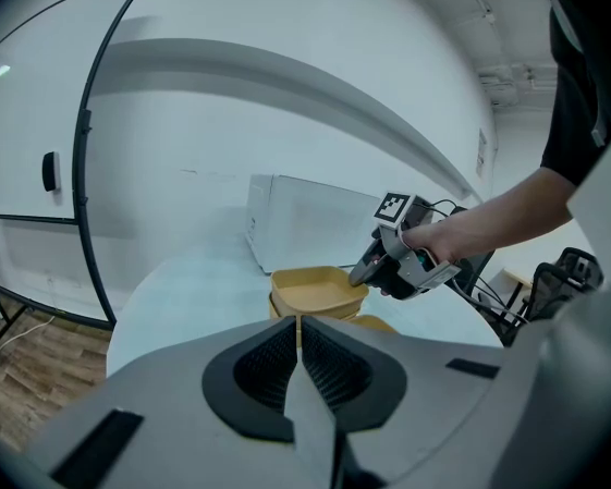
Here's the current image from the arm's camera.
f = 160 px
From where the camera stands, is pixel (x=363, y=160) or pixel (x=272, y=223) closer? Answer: pixel (x=272, y=223)
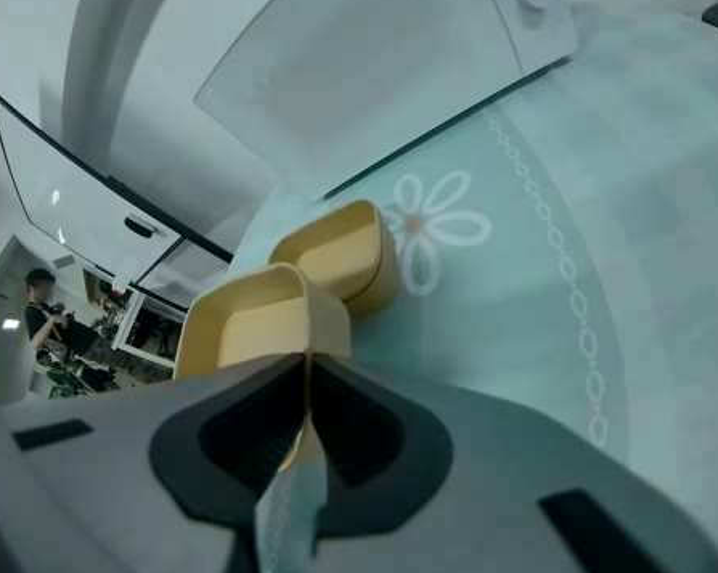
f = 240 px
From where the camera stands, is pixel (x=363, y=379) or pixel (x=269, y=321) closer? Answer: pixel (x=363, y=379)
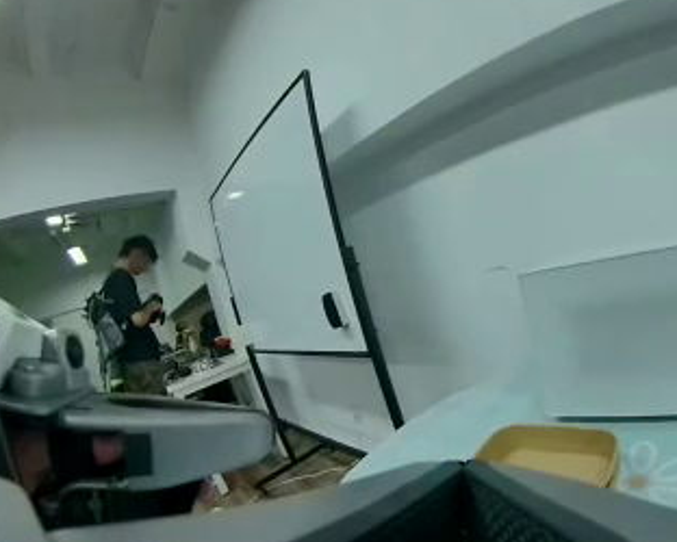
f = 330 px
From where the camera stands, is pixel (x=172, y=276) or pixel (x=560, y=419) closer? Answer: pixel (x=560, y=419)
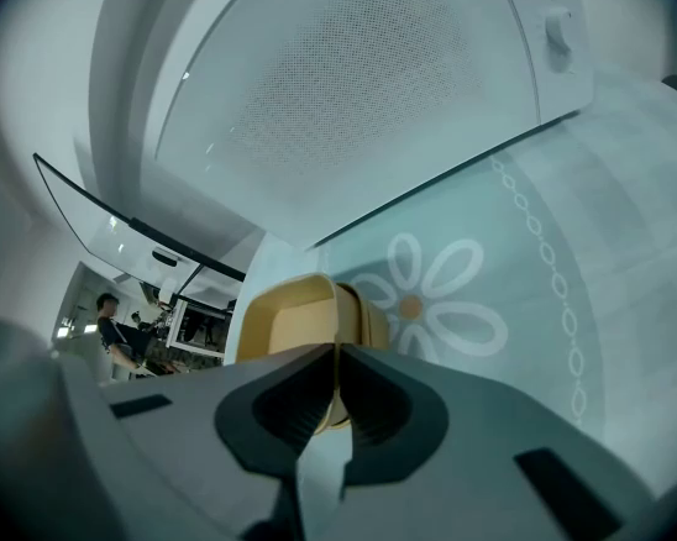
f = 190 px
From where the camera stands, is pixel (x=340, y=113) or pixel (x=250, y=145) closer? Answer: pixel (x=340, y=113)
